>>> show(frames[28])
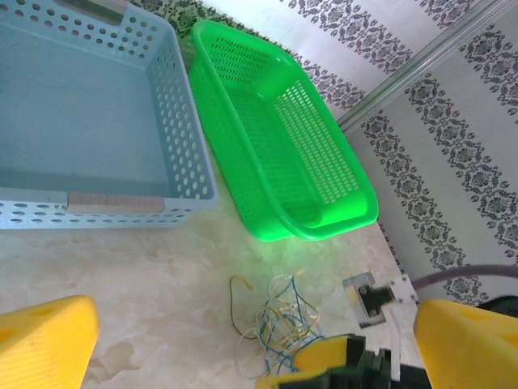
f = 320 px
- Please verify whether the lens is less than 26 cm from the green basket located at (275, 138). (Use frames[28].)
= No.
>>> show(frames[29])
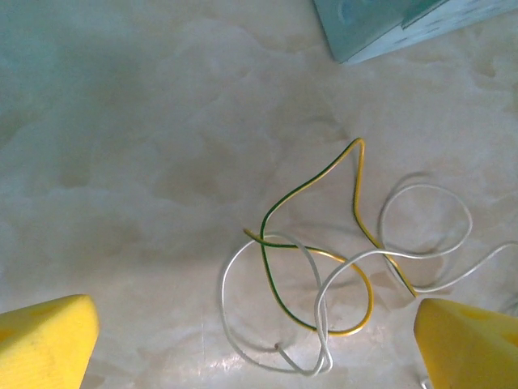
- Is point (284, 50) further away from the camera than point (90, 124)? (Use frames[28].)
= Yes.
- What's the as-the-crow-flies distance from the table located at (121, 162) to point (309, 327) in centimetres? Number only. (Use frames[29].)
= 10.7
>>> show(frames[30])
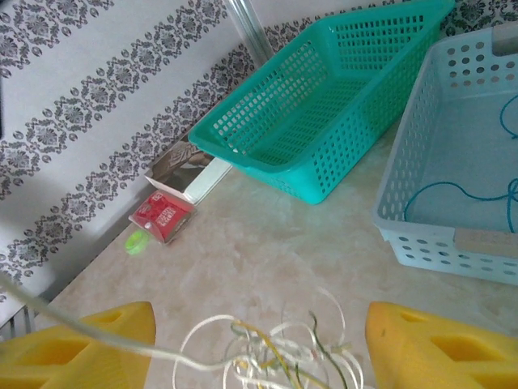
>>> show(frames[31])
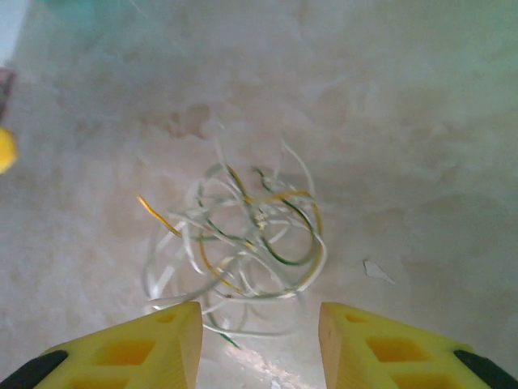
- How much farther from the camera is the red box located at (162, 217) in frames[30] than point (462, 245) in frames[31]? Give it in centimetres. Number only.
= 43.9
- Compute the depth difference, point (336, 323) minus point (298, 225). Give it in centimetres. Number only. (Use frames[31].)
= -9.5
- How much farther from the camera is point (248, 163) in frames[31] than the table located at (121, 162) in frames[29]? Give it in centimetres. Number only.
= 7.3
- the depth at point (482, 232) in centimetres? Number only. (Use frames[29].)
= 16.0
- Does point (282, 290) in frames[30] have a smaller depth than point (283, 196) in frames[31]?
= No.
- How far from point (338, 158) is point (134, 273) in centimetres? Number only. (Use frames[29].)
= 9.8
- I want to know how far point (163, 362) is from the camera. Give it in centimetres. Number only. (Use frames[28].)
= 30.3
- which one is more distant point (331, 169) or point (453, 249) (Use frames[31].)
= point (331, 169)
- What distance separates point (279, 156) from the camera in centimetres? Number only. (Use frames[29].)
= 13.7
